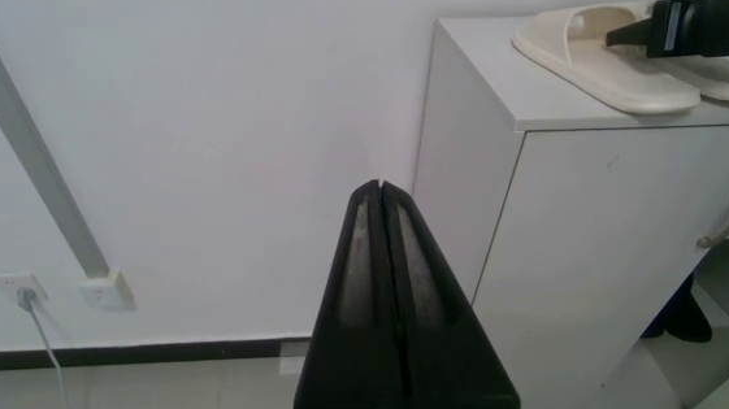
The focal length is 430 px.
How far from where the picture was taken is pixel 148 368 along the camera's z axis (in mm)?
806

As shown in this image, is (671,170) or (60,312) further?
(60,312)

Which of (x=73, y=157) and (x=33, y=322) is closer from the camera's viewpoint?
(x=73, y=157)

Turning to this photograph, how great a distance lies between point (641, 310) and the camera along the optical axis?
45.3 centimetres

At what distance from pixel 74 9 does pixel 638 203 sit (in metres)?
0.57

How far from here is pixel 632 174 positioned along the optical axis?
1.056ft

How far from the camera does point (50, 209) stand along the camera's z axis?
1.820 ft

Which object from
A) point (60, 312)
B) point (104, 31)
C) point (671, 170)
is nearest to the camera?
point (671, 170)

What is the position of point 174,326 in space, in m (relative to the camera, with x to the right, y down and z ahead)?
(-0.355, 0.228, 0.761)

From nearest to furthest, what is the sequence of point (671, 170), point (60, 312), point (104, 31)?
point (671, 170) → point (104, 31) → point (60, 312)

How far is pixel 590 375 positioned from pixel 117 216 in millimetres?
684

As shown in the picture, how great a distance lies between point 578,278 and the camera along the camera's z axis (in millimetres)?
398

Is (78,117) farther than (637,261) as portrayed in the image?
Yes

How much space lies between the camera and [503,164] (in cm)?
31.6

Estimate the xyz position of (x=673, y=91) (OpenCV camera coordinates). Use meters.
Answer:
(0.206, -0.075, 0.291)

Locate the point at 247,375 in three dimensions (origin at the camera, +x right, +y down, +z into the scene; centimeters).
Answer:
(-23.3, 33.9, 81.3)

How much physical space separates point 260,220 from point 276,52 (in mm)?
251

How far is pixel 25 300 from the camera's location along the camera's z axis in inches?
26.25

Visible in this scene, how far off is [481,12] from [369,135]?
0.19 m

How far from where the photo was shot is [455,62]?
416mm

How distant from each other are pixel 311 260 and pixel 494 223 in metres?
0.41

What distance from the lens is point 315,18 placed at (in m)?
0.47

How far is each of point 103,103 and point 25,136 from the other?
10.8 cm
